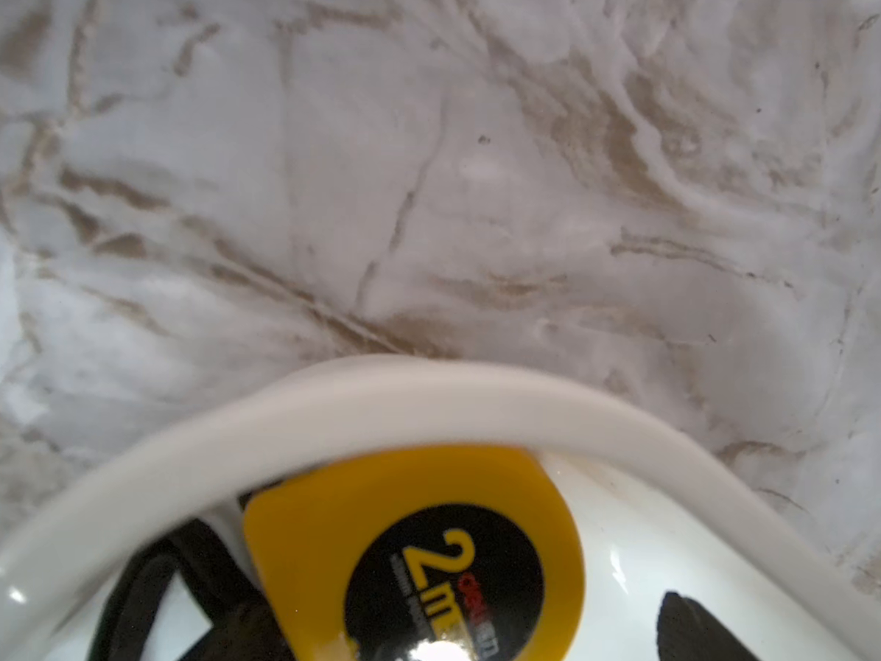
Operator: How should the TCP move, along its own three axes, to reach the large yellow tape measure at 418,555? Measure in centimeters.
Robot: left by 0.8, up by 2.1, back by 0.2
